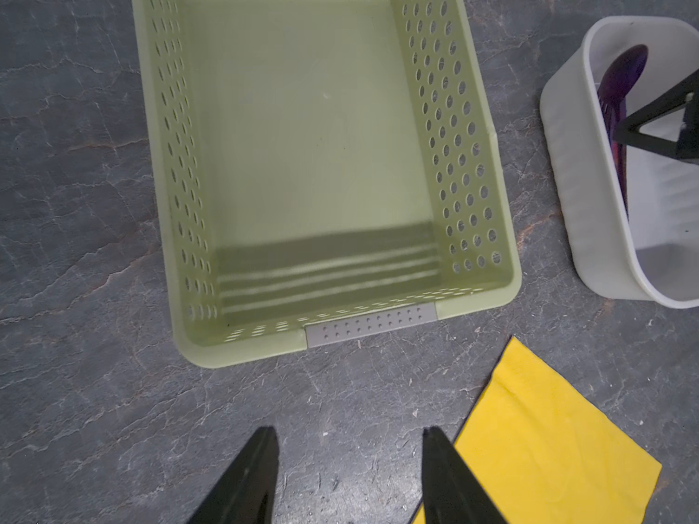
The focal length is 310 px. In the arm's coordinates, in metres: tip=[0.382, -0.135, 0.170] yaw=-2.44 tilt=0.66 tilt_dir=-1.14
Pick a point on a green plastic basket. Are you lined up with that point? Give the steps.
Green plastic basket: at (465, 144)
Where the gripper would land if it went straight down: (304, 371)
Error right in the picture ≈ 0.112 m
Error up in the picture ≈ 0.158 m
Picture right, in the arm's axes = (cos(yaw), sin(yaw)) = (cos(-2.44), sin(-2.44)) = (-0.764, -0.645)
Picture up, in the arm's axes = (-sin(yaw), cos(yaw)) = (0.645, -0.764)
Move = error right × picture right + error up × picture up = 0.112 × (-0.764, -0.645) + 0.158 × (0.645, -0.764) = (0.016, -0.193) m
Goal = tip + move = (0.382, -0.135) + (0.016, -0.193) = (0.398, -0.328) m
Length of the move = √(0.016² + (-0.193)²) = 0.194 m
Lined up (within 0.02 m)? 0.194 ≥ 0.02, so no
